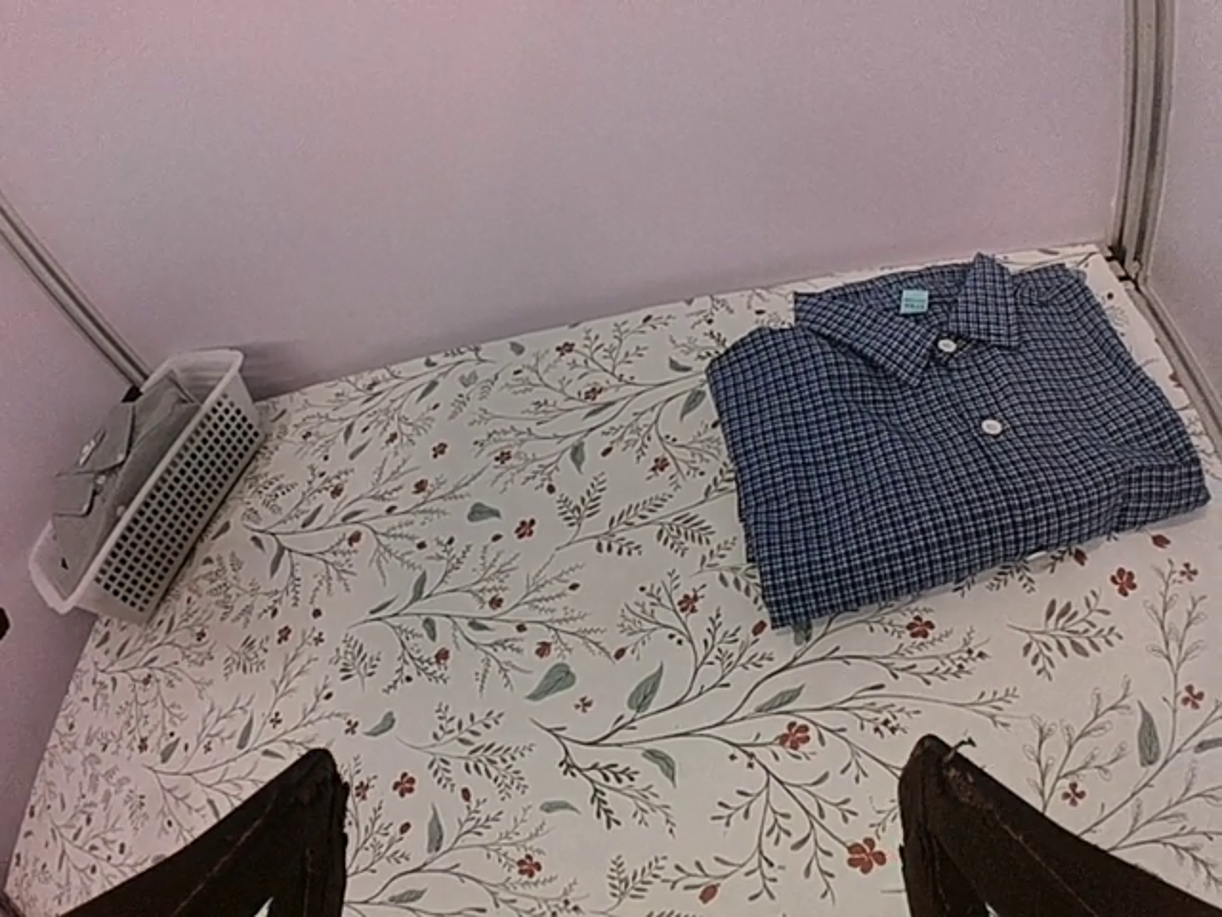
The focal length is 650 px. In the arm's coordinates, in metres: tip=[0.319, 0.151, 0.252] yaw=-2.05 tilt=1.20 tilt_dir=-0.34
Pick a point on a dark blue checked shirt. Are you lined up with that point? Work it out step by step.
Dark blue checked shirt: at (969, 434)
Going straight down, the gripper lands at: (796, 876)
Offset right in the picture ~ 0.147 m
Offset up in the picture ~ 0.214 m
Picture right, in the arm's axes = (cos(yaw), sin(yaw)) = (cos(-2.05), sin(-2.05)) = (-0.461, -0.887)
Picture up, in the arm's axes = (-sin(yaw), cos(yaw)) = (0.887, -0.461)
Move = offset right * picture right + offset up * picture up = 0.147 * (-0.461, -0.887) + 0.214 * (0.887, -0.461) = (0.122, -0.229) m
New position = tip + move = (0.319, 0.151) + (0.122, -0.229) = (0.441, -0.078) m
Distance to move = sqrt(0.122**2 + (-0.229)**2) = 0.259 m
Lined up (within 0.02 m)? 0.259 >= 0.02, so no
